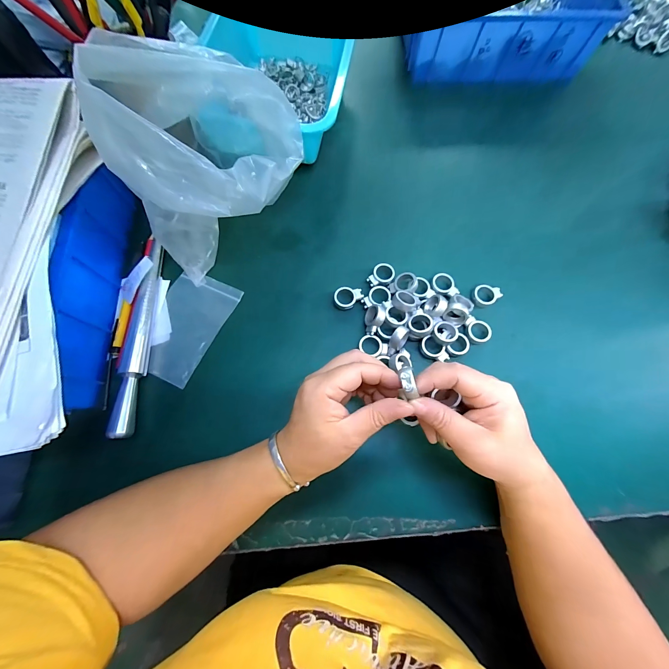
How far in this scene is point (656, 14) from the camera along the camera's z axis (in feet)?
1.593

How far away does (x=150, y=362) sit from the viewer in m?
0.302

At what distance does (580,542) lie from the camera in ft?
0.668

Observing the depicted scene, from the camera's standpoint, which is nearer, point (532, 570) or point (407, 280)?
point (532, 570)

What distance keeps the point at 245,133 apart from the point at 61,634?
413 mm

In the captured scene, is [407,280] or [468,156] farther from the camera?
[468,156]

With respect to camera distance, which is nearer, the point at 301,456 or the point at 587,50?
the point at 301,456

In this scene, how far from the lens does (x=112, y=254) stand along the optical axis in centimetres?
31.6

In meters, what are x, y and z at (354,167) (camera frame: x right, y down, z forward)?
(0.029, -0.236, 0.397)

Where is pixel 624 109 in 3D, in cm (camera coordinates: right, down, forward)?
(47.5, -36.8, 46.0)

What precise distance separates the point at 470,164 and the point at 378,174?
0.139 metres

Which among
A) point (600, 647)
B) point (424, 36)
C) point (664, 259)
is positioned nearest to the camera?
point (600, 647)

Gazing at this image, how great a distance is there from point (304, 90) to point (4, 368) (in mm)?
491

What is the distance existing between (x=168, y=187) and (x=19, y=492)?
0.311 metres

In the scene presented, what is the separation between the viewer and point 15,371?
0.205 metres

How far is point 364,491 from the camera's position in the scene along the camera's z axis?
0.270m

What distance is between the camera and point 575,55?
0.424m

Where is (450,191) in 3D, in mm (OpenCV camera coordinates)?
(166, -205, 402)

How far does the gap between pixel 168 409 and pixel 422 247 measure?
355 millimetres

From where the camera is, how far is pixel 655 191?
1.312ft

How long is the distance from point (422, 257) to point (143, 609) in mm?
418

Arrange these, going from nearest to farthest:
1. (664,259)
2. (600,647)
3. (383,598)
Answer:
(600,647), (383,598), (664,259)

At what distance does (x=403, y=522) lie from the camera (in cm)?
26.3
